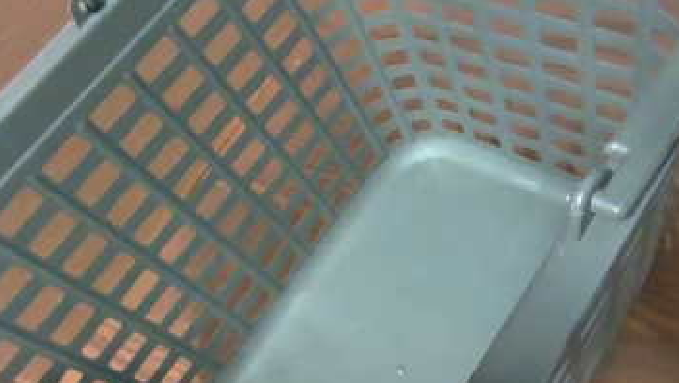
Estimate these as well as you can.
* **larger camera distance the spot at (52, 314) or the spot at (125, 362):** The spot at (125, 362).
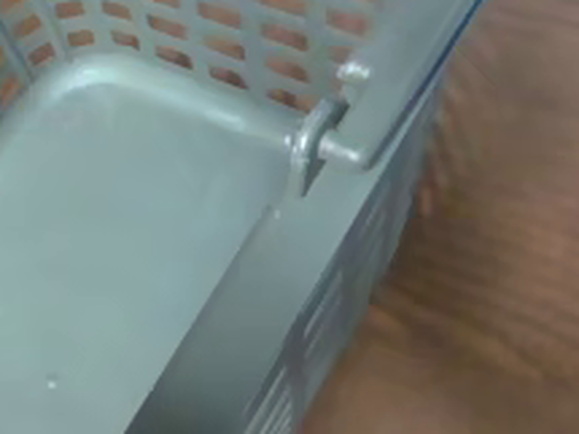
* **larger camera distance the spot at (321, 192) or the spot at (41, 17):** The spot at (41, 17).
